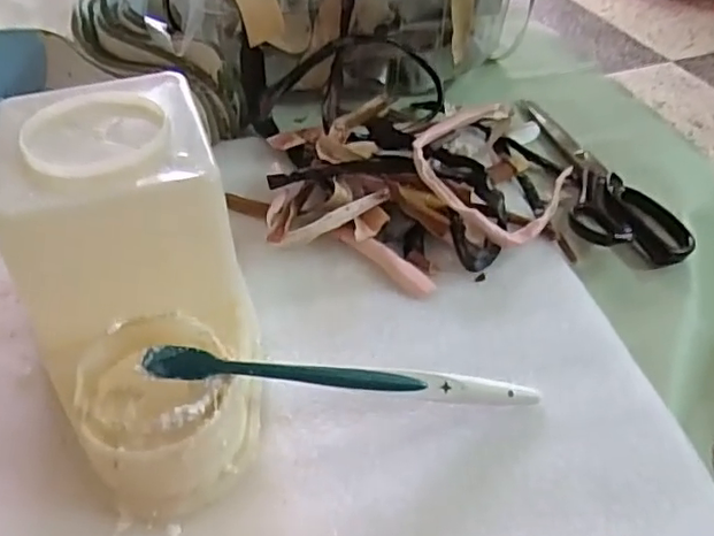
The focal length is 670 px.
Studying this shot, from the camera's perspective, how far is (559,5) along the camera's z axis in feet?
8.487

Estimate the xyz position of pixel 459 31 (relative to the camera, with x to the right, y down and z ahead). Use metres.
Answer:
(0.080, -0.186, 0.531)

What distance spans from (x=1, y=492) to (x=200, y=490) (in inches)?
3.60

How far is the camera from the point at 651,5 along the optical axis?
8.192 ft

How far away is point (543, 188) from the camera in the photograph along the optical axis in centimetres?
47.9

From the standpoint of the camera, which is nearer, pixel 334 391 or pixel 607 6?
pixel 334 391

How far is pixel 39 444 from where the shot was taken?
318 millimetres

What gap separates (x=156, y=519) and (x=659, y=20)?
2593 mm

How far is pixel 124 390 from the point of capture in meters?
0.306

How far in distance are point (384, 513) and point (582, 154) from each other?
33.2 cm

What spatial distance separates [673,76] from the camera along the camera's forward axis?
206.6 cm

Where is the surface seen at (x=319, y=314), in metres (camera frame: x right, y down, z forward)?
(-0.021, 0.026, 0.377)

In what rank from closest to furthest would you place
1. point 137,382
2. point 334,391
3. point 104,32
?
point 137,382, point 334,391, point 104,32

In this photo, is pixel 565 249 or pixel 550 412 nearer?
pixel 550 412

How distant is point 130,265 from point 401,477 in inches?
6.06

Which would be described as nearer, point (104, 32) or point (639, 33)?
point (104, 32)

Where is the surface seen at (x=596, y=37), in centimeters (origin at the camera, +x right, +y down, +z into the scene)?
(81.1, -78.2, 230.4)

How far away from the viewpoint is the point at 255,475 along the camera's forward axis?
12.06 inches

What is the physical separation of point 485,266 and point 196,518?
8.57 inches

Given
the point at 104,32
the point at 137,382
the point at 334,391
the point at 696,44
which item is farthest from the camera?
the point at 696,44

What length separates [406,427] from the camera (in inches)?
12.79

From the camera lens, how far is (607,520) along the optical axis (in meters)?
0.291

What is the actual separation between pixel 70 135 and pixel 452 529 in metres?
0.244
